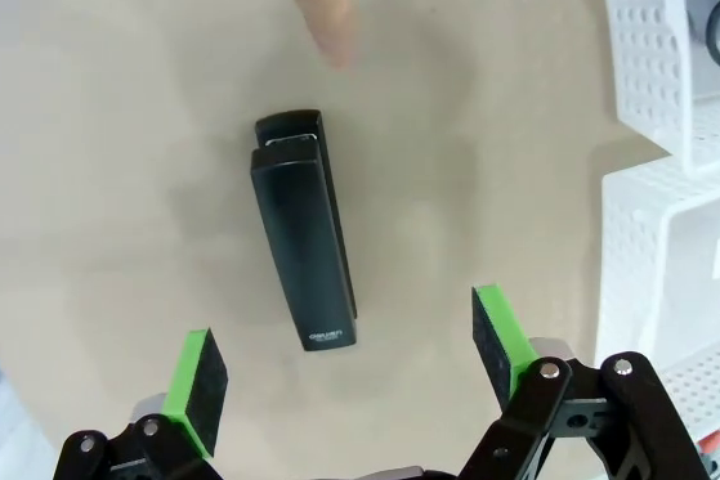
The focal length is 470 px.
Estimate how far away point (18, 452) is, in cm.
105.9
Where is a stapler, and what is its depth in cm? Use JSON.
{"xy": [302, 234], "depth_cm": 19.1}
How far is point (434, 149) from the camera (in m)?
0.23
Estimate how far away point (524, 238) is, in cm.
25.0
